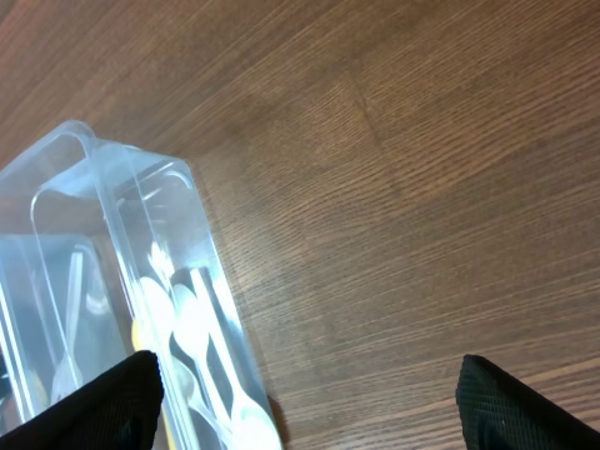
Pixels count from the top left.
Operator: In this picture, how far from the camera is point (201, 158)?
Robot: around 0.329 metres
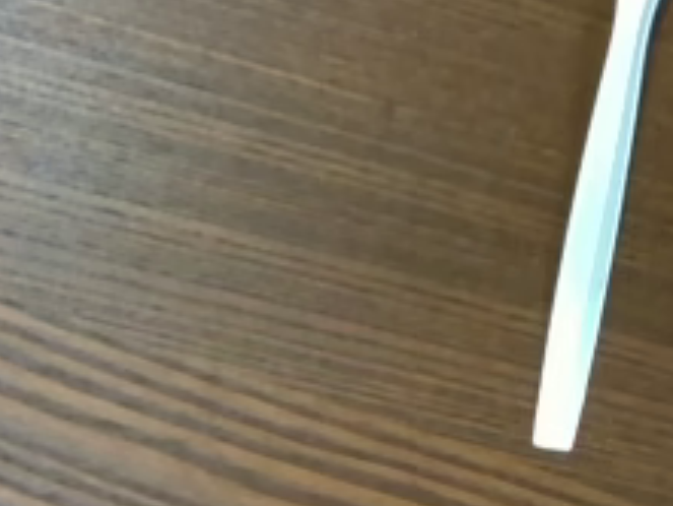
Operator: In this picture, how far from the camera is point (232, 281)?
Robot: around 0.218 metres
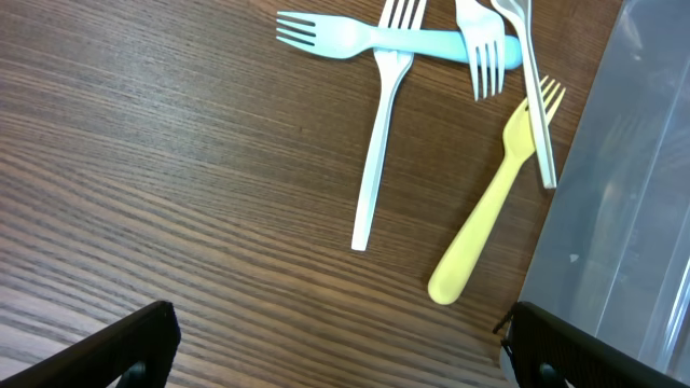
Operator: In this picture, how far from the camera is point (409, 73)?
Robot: around 0.222 metres
